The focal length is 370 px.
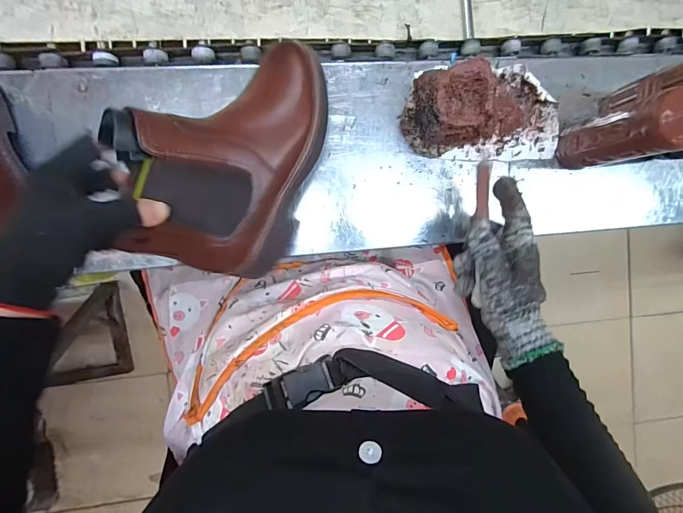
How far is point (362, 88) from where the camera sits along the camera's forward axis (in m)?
0.452

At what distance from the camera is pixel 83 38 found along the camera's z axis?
18.08 inches

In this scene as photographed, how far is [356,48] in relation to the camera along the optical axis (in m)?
0.478

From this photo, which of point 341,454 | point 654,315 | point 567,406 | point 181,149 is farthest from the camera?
point 654,315

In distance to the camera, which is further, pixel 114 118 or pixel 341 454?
pixel 114 118

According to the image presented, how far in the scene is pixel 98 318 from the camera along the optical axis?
115.6 centimetres

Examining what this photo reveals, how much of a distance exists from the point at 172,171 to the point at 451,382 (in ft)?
0.985

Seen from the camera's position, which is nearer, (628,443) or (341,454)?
(341,454)

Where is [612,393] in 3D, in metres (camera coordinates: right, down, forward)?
(0.961, 0.481, 1.248)

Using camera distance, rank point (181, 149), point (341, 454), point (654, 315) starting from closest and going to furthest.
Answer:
point (341, 454) < point (181, 149) < point (654, 315)

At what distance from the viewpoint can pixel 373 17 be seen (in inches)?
18.47

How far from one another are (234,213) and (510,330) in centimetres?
28.9

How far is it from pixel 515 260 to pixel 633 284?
1.206 meters

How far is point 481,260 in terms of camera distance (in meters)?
0.367

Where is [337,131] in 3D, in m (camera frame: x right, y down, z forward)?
(-0.003, -0.154, 0.458)

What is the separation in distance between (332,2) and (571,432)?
55.9cm

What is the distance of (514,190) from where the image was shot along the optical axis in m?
0.374

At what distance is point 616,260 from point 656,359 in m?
0.397

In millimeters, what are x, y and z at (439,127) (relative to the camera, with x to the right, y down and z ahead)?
(106, -138, 386)

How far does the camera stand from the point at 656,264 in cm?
119.3

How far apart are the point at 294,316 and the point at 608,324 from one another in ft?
4.354

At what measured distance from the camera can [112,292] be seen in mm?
1168

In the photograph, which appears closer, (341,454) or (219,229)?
(341,454)
